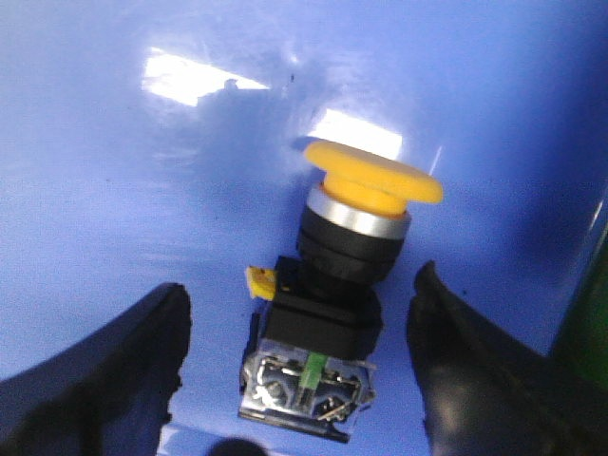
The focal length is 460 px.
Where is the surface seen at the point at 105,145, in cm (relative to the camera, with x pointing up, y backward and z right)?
(1.8, -14.0, -6.0)

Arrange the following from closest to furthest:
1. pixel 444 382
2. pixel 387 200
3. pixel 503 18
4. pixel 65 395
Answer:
pixel 65 395
pixel 444 382
pixel 387 200
pixel 503 18

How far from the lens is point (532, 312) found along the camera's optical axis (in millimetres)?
158

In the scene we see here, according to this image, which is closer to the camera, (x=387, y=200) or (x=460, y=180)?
(x=387, y=200)

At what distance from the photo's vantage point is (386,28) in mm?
140

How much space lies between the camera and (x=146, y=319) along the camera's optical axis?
9.6cm

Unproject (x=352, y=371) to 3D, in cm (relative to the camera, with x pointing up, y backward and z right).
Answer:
(-4.6, -12.9, 1.3)

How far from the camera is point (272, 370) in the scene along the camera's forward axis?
0.128 meters

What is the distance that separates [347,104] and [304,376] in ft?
0.264

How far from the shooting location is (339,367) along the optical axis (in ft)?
0.422

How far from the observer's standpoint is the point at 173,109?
140 millimetres

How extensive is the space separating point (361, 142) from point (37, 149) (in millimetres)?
97

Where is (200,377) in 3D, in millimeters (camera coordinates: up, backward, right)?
(-57, -156, -35)

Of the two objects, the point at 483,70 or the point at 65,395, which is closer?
the point at 65,395

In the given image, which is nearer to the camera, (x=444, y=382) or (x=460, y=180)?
(x=444, y=382)

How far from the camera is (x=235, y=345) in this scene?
6.10 inches

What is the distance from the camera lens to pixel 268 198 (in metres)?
0.147

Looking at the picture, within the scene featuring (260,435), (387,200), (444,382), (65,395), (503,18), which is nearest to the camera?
(65,395)

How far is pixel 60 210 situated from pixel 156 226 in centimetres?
2.9

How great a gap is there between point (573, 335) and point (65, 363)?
0.325ft

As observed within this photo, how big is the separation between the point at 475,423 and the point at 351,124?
0.089 m

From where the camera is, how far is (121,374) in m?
0.079

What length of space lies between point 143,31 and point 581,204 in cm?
14.6
